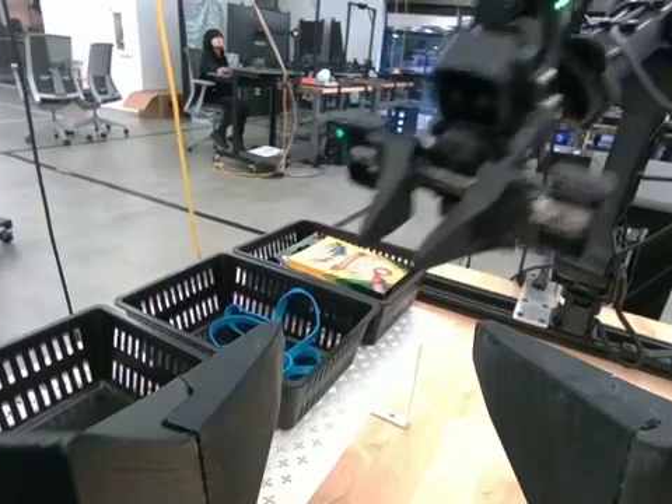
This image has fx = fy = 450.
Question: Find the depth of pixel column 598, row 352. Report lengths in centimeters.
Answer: 62.7 cm, roughly.

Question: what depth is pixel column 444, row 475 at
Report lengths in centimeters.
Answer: Maybe 42.6 cm.

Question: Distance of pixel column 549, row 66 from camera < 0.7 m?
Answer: yes

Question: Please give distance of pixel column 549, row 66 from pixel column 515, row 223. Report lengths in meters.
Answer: Somewhere around 0.116 m.

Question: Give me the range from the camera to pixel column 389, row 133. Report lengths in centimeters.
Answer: It's 31.2 cm away.

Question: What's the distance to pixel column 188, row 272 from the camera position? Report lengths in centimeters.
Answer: Estimated at 36.1 cm.

